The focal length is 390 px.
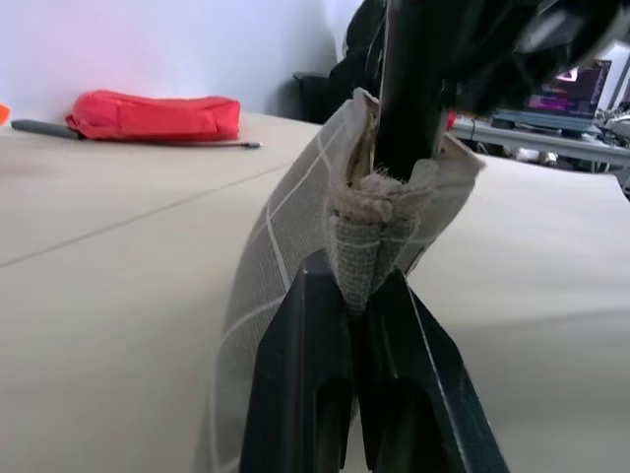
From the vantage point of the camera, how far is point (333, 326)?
6.1cm

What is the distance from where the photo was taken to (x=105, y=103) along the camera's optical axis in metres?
0.52

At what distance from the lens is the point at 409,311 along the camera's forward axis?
6.5 centimetres

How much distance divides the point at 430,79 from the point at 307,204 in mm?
55

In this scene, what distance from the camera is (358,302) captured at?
0.07m

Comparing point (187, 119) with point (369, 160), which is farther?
point (187, 119)

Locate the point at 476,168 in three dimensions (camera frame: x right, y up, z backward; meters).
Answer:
(0.038, 0.016, -0.090)

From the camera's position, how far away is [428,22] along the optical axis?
0.07 m

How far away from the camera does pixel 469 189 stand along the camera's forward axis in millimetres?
90

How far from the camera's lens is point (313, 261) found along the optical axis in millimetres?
74

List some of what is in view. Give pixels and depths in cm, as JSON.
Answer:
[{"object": "grey plaid pouch", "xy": [296, 246], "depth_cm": 11.2}]

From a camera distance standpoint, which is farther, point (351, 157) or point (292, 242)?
point (292, 242)

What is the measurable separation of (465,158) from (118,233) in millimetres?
263

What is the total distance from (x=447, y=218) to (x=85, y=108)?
562 mm

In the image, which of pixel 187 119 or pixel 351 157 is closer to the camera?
pixel 351 157

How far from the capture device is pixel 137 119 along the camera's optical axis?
1.737ft

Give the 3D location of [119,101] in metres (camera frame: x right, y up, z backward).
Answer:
(-0.264, 0.189, -0.535)
